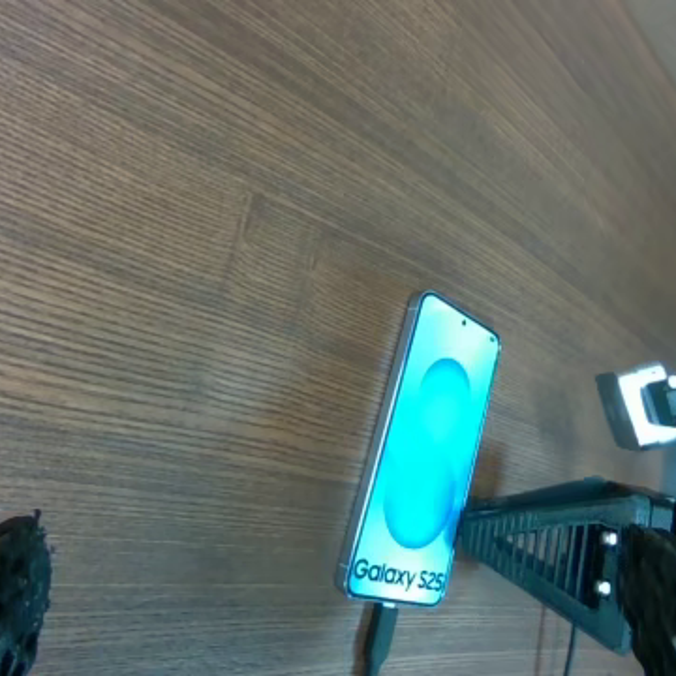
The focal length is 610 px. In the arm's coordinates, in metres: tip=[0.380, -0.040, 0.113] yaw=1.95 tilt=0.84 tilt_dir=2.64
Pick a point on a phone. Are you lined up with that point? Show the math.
Phone: pixel (395, 556)
Going straight down, the gripper lands at: (73, 453)
Gap right in the image ≈ 0.144 m
Gap up in the image ≈ -0.060 m
Image right, in the arm's axes = (cos(yaw), sin(yaw)) = (cos(1.95), sin(1.95)) = (-0.370, 0.929)
Image up, in the arm's axes = (-sin(yaw), cos(yaw)) = (-0.929, -0.370)
Move = gap right * image right + gap up * image up = 0.144 * (-0.370, 0.929) + (-0.060) * (-0.929, -0.370) = (0.002, 0.156) m
New position = tip + move = (0.380, -0.040) + (0.002, 0.156) = (0.382, 0.116) m
Distance to move = sqrt(0.002^2 + 0.156^2) = 0.156 m
Lined up (within 0.02 m)? 0.156 >= 0.02, so no
